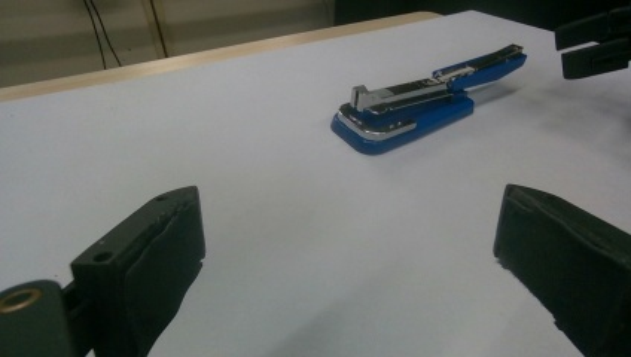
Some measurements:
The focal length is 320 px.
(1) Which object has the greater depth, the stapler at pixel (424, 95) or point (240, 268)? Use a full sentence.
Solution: Between the stapler at pixel (424, 95) and point (240, 268), the one lying at greater depth is the stapler at pixel (424, 95).
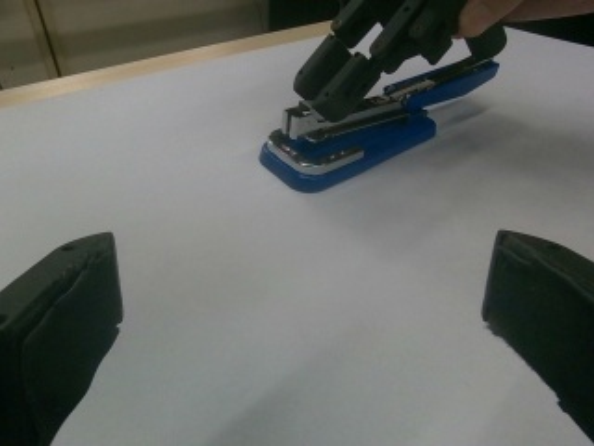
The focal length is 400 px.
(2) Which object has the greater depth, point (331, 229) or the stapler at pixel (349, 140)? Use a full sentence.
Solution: Between point (331, 229) and the stapler at pixel (349, 140), the one lying at greater depth is the stapler at pixel (349, 140).
